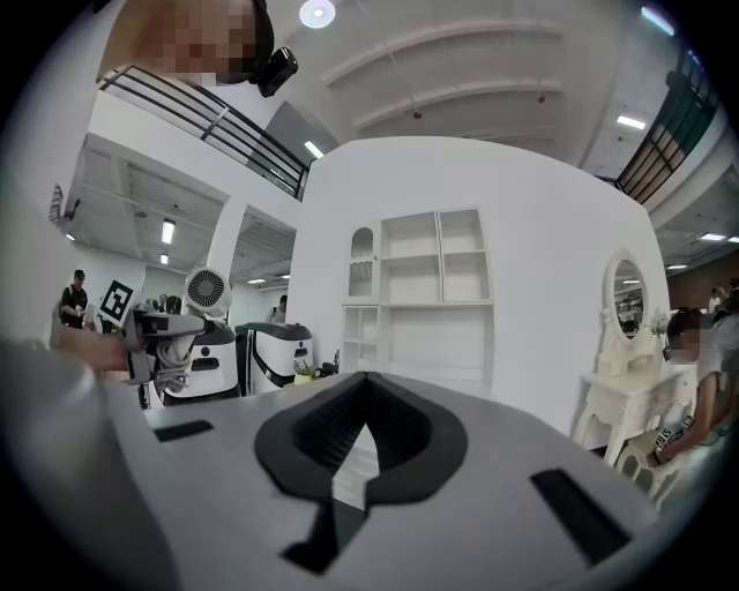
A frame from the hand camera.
Looking at the surface at (327, 333) and the surface at (338, 155), the one further back is the surface at (338, 155).
The surface at (274, 366) lies at roughly 1.2 metres from the camera.
The distance separating the surface at (316, 284) and the surface at (431, 322) is roughly 1.2 metres.
The distance separating the surface at (327, 333) and the surface at (344, 345) is roughly 0.5 metres.
Given the surface at (431, 322) and the surface at (319, 231), the farther one from the lens is the surface at (319, 231).
Relative to the camera, the surface at (316, 284) sits at a depth of 1.9 metres.
Taking depth into account, the surface at (274, 366) and the surface at (319, 231) are 1.5 metres apart.
Measured from the camera, the surface at (344, 345) is 1.2 metres away.
